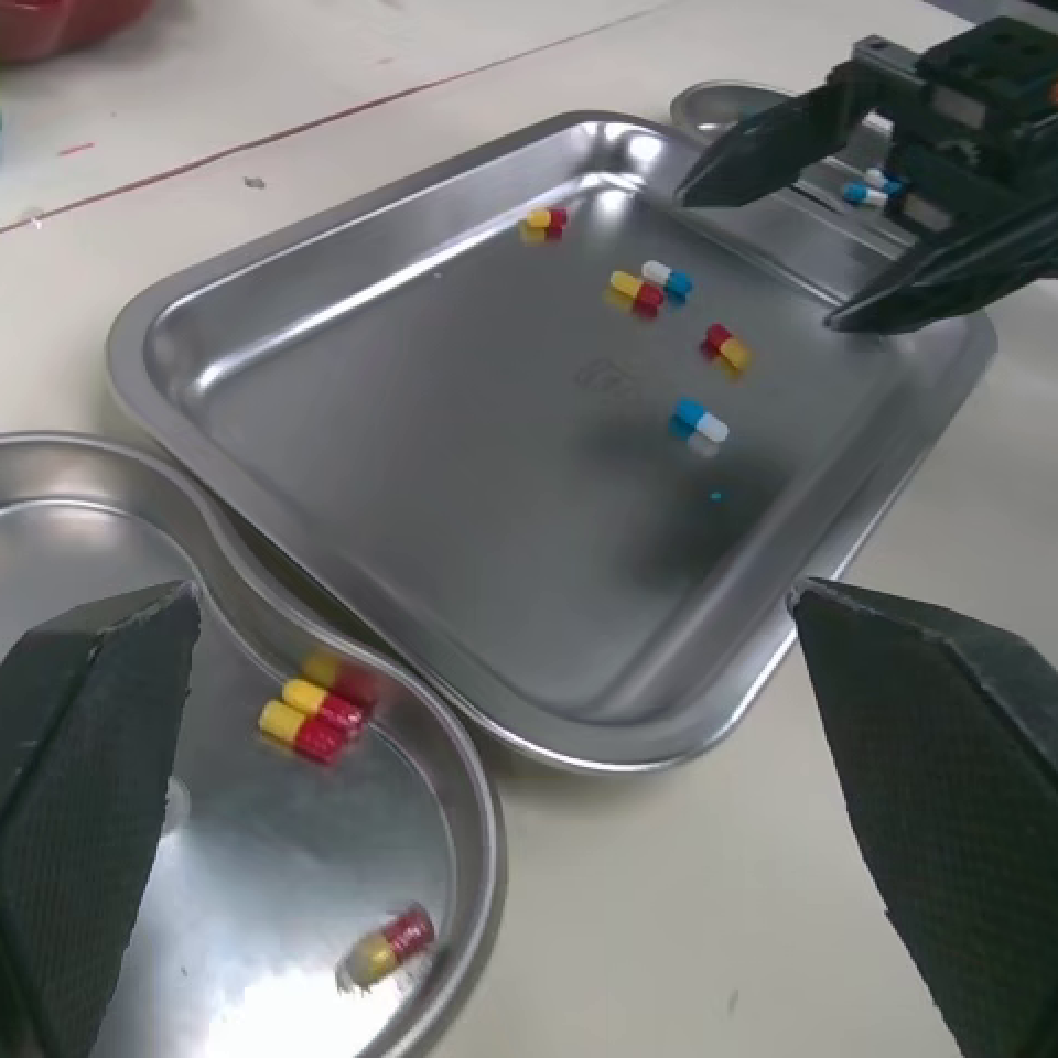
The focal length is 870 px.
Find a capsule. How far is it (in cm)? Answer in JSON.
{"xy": [408, 935], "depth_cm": 17.2}
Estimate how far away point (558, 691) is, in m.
0.225
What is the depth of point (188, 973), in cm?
17.1
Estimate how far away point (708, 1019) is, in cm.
17.8
